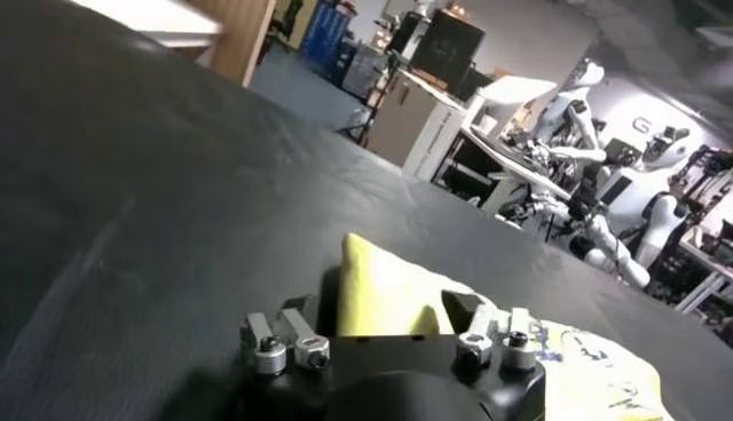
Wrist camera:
<question>The spot at (309, 279) or the spot at (430, 120), farther from camera?</question>
<answer>the spot at (430, 120)</answer>
<question>Find the depth of the spot at (292, 160).</question>
<answer>41.5 centimetres</answer>
<question>What's the spatial distance between the spot at (430, 120) and the spot at (244, 74)?</question>
<answer>56.5 centimetres</answer>
<question>Looking at this photo, what's the depth of the spot at (165, 124)?</question>
<answer>34.3 centimetres</answer>
<question>If you measured straight from the spot at (237, 188) to the spot at (165, 124) with a ruler, what would you get?</question>
<answer>10.4 centimetres</answer>
